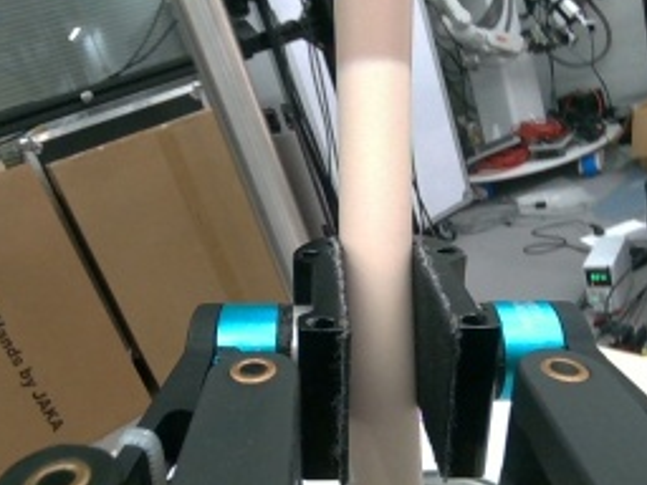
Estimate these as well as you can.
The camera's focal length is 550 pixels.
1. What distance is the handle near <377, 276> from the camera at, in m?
0.1 m
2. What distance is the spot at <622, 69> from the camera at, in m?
3.0 m
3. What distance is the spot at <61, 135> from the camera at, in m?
1.9 m
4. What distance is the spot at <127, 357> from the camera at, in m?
1.9 m
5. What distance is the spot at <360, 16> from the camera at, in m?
0.1 m
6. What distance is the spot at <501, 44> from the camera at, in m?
2.6 m
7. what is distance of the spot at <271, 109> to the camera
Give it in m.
2.2 m
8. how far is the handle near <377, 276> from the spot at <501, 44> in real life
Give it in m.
2.8 m
